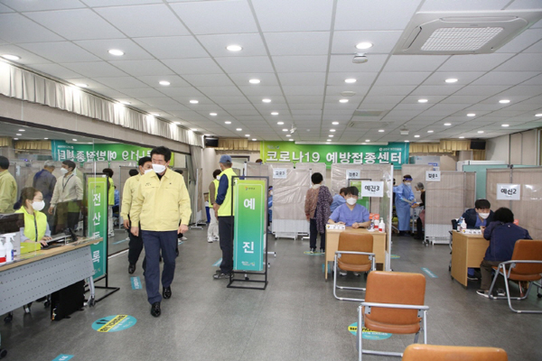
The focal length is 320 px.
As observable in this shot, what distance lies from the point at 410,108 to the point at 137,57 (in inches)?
224

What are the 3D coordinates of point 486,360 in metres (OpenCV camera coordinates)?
(0.95, 0.79, 1.42)

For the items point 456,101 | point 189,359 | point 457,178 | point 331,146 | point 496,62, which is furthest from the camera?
point 331,146

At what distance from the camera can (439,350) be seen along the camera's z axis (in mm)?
1415

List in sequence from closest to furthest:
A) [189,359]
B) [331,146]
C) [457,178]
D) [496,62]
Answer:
[189,359]
[496,62]
[457,178]
[331,146]

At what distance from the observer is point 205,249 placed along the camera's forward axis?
6996 mm

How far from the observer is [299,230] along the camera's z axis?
8.30 metres

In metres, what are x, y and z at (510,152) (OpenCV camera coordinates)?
(8.20, -0.94, 10.99)

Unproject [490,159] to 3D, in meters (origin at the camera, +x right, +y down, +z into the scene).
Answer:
(8.38, -0.81, 12.25)

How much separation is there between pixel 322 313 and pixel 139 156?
6651mm

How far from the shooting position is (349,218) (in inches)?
207

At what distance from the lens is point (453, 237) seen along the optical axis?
17.6 ft

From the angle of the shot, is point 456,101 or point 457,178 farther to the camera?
point 457,178

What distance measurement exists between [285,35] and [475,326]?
383 centimetres

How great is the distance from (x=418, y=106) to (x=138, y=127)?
21.4ft

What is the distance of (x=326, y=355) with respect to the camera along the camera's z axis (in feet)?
9.30

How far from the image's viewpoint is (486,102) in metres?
6.51

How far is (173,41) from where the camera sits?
3820mm

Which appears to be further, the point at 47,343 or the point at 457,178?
the point at 457,178

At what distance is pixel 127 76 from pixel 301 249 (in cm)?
484

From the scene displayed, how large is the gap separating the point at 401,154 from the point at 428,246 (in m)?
6.52

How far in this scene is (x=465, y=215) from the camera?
18.7 ft

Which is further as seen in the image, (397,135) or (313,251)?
(397,135)
